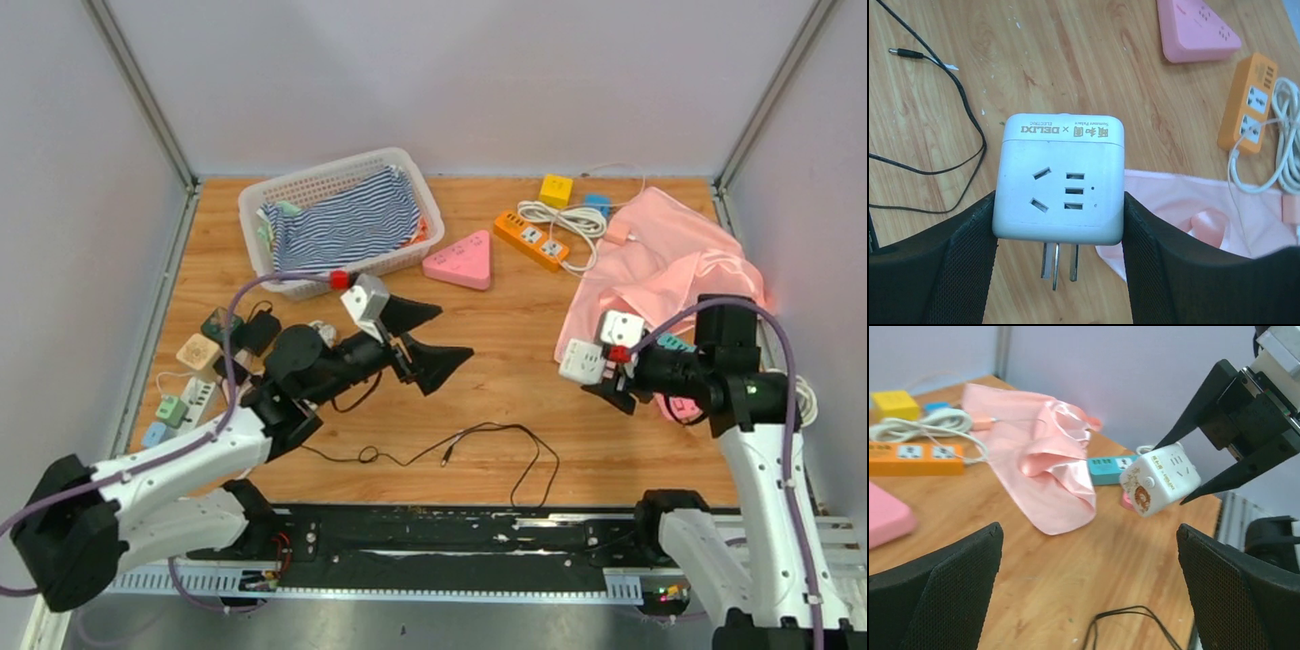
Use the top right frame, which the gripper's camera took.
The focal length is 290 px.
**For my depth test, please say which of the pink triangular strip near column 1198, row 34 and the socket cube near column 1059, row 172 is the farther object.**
pink triangular strip

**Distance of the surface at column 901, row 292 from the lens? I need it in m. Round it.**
0.06

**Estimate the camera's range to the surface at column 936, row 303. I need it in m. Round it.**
0.07

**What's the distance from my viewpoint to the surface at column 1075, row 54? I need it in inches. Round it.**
15

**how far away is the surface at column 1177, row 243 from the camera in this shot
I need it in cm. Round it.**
8

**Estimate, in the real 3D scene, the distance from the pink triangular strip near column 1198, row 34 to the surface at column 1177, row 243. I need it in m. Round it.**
0.40

